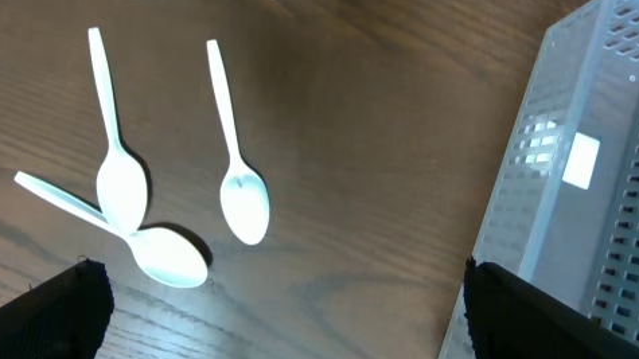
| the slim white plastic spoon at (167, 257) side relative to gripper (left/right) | Left |
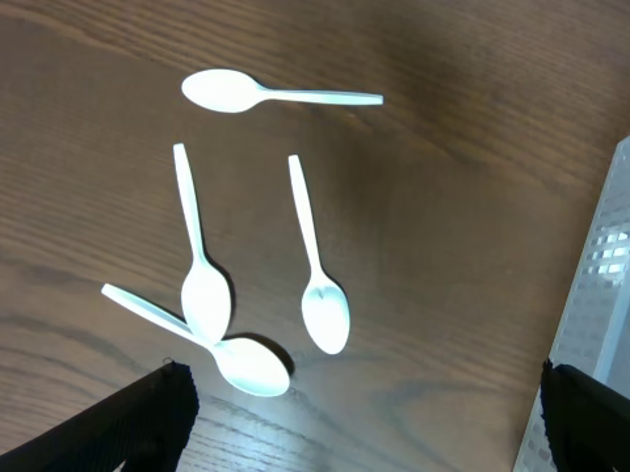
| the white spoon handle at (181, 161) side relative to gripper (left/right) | Left |
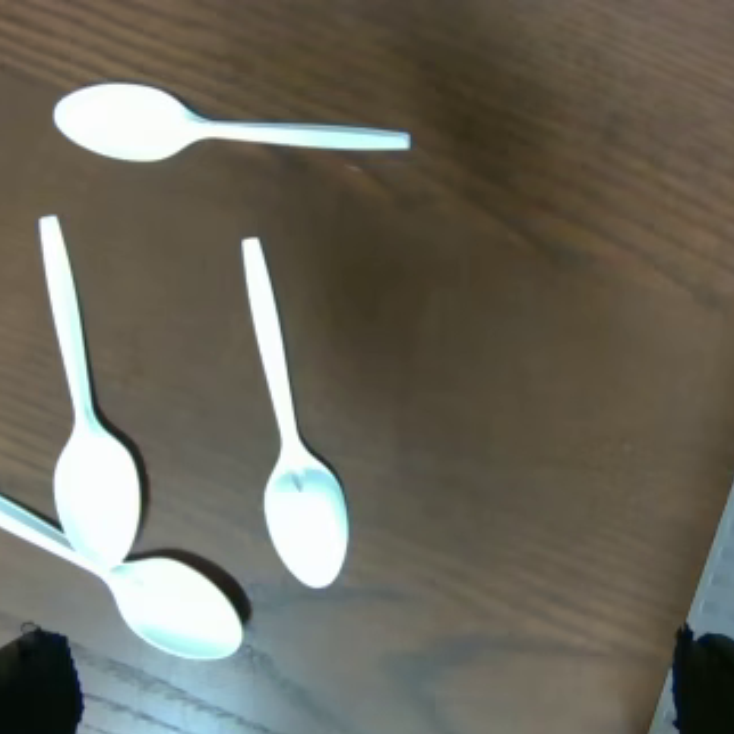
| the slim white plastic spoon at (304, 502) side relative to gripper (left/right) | Left |
